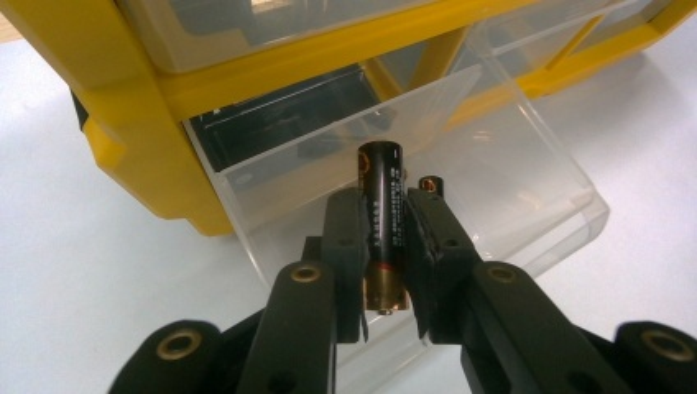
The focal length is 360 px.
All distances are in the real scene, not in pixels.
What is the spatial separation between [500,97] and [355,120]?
63 millimetres

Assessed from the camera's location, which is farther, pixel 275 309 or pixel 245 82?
pixel 245 82

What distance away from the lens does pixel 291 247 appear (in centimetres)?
20.8

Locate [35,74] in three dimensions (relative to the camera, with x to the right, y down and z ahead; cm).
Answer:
(-20.0, -7.9, 22.7)

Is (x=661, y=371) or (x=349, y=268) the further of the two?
(x=349, y=268)

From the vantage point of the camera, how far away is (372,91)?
22.9 centimetres

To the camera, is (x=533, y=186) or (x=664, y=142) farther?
(x=664, y=142)

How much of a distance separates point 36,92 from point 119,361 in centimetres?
17.5

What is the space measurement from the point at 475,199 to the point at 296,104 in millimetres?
132

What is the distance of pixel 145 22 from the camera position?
0.08m

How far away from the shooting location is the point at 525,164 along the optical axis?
9.93 inches

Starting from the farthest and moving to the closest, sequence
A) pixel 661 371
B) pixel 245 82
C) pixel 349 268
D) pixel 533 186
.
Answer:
1. pixel 533 186
2. pixel 245 82
3. pixel 349 268
4. pixel 661 371

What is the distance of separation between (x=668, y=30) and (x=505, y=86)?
10.10 inches

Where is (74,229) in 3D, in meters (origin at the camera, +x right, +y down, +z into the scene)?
(-0.152, 0.018, 0.196)

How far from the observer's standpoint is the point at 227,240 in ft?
0.67

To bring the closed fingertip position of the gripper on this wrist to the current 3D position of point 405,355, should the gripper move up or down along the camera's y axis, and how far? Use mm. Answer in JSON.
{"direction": "down", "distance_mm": 80}

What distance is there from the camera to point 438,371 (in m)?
0.20

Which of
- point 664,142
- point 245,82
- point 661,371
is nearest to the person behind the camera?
point 661,371

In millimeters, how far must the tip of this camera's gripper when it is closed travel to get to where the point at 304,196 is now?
82

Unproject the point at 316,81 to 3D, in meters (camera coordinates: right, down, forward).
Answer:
(-0.021, -0.074, 0.228)

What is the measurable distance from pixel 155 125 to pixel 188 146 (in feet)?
0.05

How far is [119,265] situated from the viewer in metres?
0.19

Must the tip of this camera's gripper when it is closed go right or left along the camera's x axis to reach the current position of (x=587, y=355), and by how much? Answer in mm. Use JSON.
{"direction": "right", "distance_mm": 24}

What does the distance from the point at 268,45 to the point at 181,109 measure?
1.27 inches

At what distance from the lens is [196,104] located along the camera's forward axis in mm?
105

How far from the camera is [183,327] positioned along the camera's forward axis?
0.200 feet

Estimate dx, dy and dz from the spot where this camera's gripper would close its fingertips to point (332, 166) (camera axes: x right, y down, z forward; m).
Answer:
(-0.017, -0.022, 0.053)
